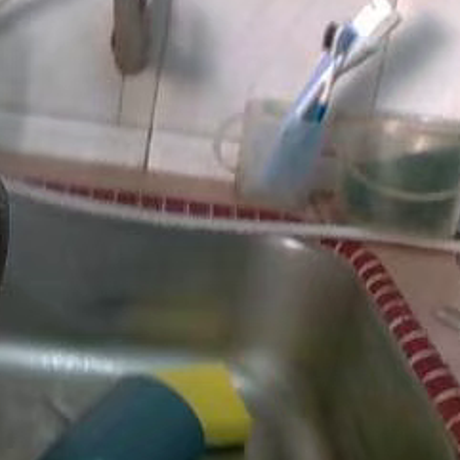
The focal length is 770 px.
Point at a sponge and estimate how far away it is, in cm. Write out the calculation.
Location: (207, 390)
Endpoints: (186, 366), (244, 442)
Apparent span = √((244 - 186)² + (442 - 366)²) = 96 px
Real span ≈ 7.8 cm
Distance = focal length × real span / apparent span = 770 × 7.8 / 96 = 62.6 cm
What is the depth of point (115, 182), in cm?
65.8
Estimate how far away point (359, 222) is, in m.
0.604
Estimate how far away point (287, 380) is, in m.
0.622
